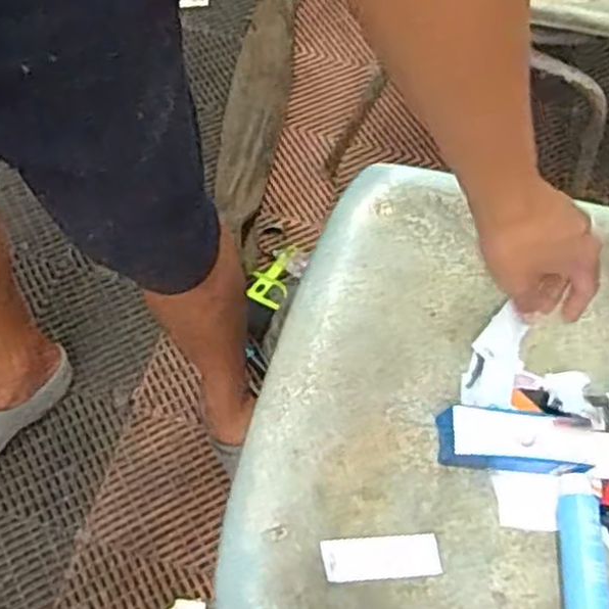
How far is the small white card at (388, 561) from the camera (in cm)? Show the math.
Opposite edges: (322, 562), (439, 554)
Actual size ≈ 8.9 cm
Apparent size = √((439 − 322)² + (562 − 554)²) = 117 px
Focal length ≈ 750 px
Distance from the camera = focal length × actual size / apparent size = 750 × 8.9 / 117 = 57.1 cm
